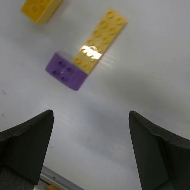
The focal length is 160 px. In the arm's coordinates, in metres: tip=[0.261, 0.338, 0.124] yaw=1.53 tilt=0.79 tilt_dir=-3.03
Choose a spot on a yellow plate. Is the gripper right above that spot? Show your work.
Yellow plate: pixel (101, 41)
Where the gripper would land: (102, 99)
Gap right in the image ≈ -0.002 m
Gap up in the image ≈ 0.088 m
Image right, in the arm's axes = (cos(yaw), sin(yaw)) = (cos(1.53), sin(1.53)) = (0.041, 0.999)
Image up, in the arm's axes = (-sin(yaw), cos(yaw)) = (-0.999, 0.041)
Move = gap right · image right + gap up · image up = -0.002 · (0.041, 0.999) + 0.088 · (-0.999, 0.041) = (-0.088, 0.002) m
Goal = tip + move = (0.261, 0.338) + (-0.088, 0.002) = (0.173, 0.340) m
Distance to move = √((-0.088)² + 0.002²) = 0.088 m
Lined up (within 0.02 m)? 0.088 ≥ 0.02, so no
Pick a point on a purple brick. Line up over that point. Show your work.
Purple brick: pixel (66, 71)
Where the gripper would land: (102, 99)
Gap right in the image ≈ -0.052 m
Gap up in the image ≈ 0.044 m
Image right, in the arm's axes = (cos(yaw), sin(yaw)) = (cos(1.53), sin(1.53)) = (0.041, 0.999)
Image up, in the arm's axes = (-sin(yaw), cos(yaw)) = (-0.999, 0.041)
Move = gap right · image right + gap up · image up = -0.052 · (0.041, 0.999) + 0.044 · (-0.999, 0.041) = (-0.046, -0.050) m
Goal = tip + move = (0.261, 0.338) + (-0.046, -0.050) = (0.215, 0.288) m
Distance to move = √((-0.046)² + (-0.050)²) = 0.068 m
Lined up to begin with (within 0.02 m)? 0.068 ≥ 0.02, so no
